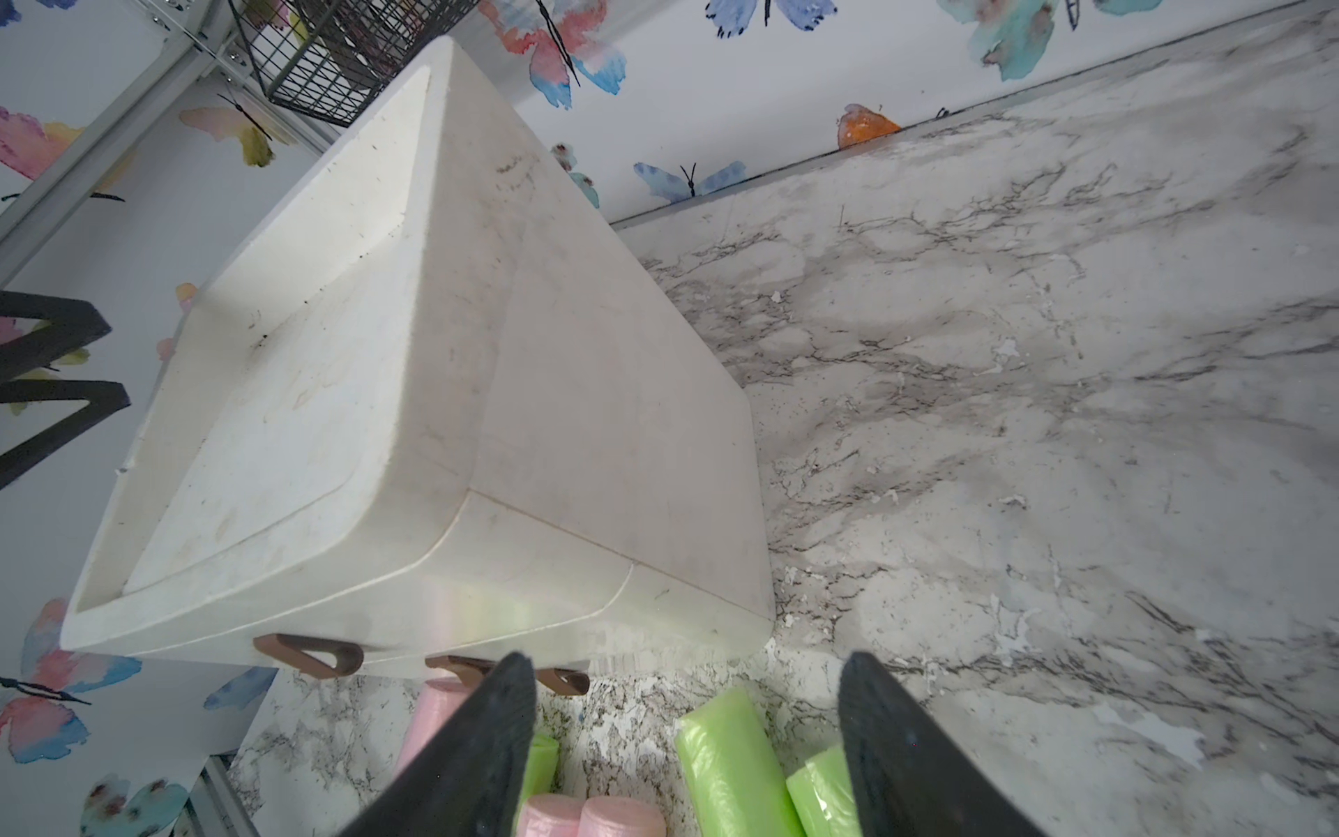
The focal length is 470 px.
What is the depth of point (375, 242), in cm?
24.9
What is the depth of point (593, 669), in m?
0.308
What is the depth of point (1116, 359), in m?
0.258
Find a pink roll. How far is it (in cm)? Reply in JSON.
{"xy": [443, 695], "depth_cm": 36.7}
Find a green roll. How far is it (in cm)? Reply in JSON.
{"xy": [732, 768], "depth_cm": 23.5}
